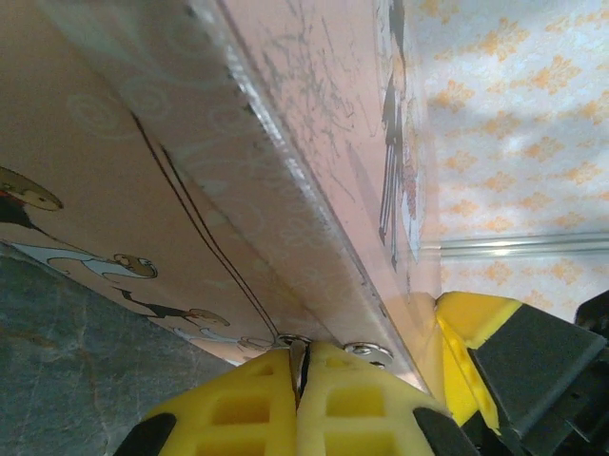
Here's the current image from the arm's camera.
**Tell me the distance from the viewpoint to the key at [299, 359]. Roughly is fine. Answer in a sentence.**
The distance from the camera to the key at [299, 359] is 83 millimetres.

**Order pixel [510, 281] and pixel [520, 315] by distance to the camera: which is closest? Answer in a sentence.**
When pixel [510, 281] and pixel [520, 315] are compared by distance to the camera, the closer is pixel [520, 315].

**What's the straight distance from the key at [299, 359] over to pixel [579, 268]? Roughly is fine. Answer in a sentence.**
The key at [299, 359] and pixel [579, 268] are 877 millimetres apart.

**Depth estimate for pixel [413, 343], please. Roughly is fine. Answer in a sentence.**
Pixel [413, 343] has a depth from the camera of 115 millimetres.

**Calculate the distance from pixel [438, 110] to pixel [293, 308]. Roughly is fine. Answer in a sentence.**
The 3D distance between pixel [438, 110] and pixel [293, 308] comes to 551 millimetres.

